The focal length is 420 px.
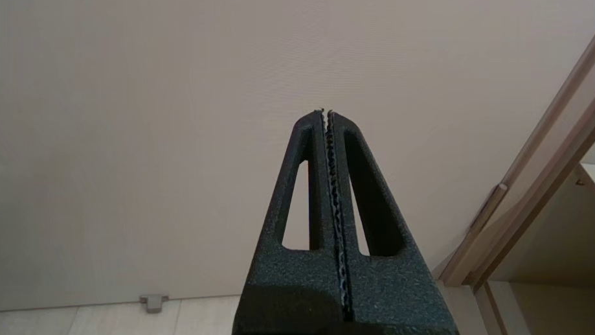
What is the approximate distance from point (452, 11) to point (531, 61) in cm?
14.8

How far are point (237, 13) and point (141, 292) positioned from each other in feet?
1.85

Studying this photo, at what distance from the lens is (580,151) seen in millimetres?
628

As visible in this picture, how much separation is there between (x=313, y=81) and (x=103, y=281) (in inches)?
20.76

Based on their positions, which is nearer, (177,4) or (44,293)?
(177,4)

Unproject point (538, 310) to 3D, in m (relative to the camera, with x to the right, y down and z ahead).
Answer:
(0.472, 0.278, 0.847)

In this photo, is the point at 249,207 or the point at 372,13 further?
the point at 249,207

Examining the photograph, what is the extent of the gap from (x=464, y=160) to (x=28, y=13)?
605mm

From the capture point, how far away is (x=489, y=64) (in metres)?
0.54

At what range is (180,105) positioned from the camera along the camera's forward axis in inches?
19.85

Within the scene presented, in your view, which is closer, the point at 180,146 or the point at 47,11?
the point at 47,11

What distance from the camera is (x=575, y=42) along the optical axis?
529 millimetres

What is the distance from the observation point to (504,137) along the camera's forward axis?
638 mm

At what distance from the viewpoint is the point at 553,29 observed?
0.51 meters

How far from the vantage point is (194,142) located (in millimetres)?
548

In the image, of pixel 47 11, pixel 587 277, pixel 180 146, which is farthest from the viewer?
pixel 587 277

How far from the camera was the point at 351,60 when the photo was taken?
501 millimetres

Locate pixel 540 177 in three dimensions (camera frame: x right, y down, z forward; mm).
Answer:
(390, 15, 685)

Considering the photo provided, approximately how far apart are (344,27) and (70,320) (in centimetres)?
69.0

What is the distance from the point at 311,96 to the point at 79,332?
0.59 meters

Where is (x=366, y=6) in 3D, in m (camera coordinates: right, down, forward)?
(0.076, -0.177, 0.453)

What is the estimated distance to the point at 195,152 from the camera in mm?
561

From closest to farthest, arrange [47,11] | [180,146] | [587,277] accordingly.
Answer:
[47,11], [180,146], [587,277]
